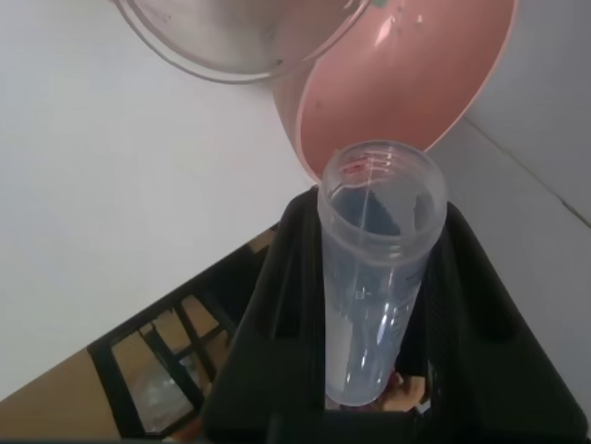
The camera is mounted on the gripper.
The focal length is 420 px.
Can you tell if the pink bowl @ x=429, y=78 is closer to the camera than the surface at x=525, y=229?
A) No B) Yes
B
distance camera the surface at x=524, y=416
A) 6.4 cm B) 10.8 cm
A
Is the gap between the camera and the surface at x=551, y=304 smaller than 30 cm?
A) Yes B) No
B
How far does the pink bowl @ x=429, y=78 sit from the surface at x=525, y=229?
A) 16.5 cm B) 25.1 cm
B
